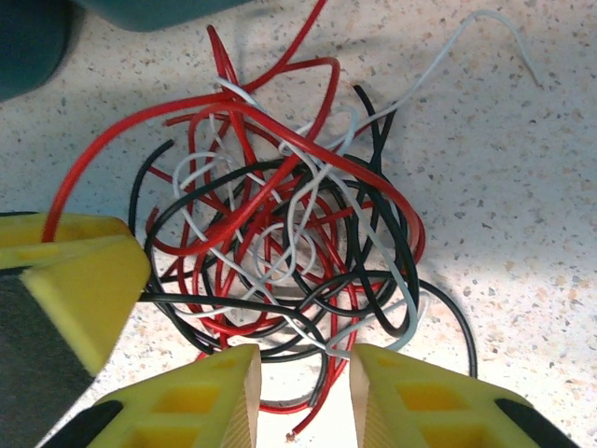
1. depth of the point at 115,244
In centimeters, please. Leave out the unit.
11.1
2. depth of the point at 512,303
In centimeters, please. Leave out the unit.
15.6
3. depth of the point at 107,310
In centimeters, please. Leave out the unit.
10.3
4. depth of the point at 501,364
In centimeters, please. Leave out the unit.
15.7
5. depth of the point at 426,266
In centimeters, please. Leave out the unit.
16.5
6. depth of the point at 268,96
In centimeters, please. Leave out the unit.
18.5
